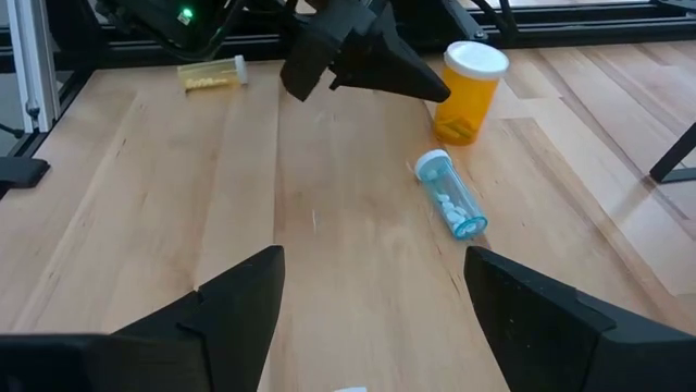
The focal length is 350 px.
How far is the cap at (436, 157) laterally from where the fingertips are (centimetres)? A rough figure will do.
right by 5
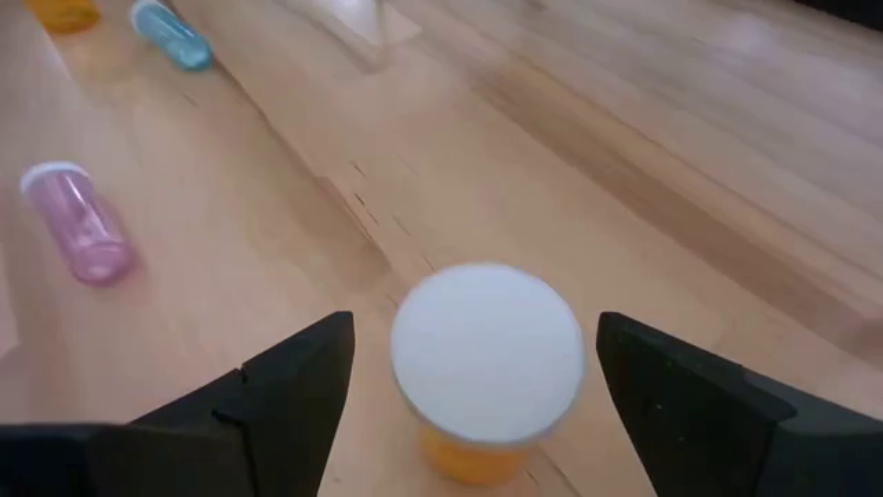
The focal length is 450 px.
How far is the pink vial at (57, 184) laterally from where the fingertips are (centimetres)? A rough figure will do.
left by 19
